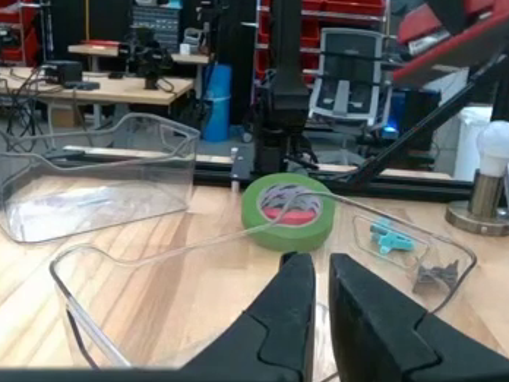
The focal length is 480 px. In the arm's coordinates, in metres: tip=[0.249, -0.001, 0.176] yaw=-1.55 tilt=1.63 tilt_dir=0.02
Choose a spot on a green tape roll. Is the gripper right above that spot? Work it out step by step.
Green tape roll: at (284, 237)
Spot straight below the gripper: below the picture
Offset right in the picture ~ 0.008 m
Offset up in the picture ~ 0.410 m
Picture right, in the arm's axes = (cos(yaw), sin(yaw)) = (cos(-1.55), sin(-1.55)) = (0.021, -1.000)
Picture up, in the arm's axes = (-sin(yaw), cos(yaw)) = (1.000, 0.021)
Move = offset right * picture right + offset up * picture up = 0.008 * (0.021, -1.000) + 0.410 * (1.000, 0.021) = (0.410, 0.001) m
Goal = tip + move = (0.249, -0.001) + (0.410, 0.001) = (0.659, 0.000) m
Length of the move = sqrt(0.410**2 + 0.001**2) = 0.410 m
Lined up (within 0.02 m)? 0.410 >= 0.02, so no
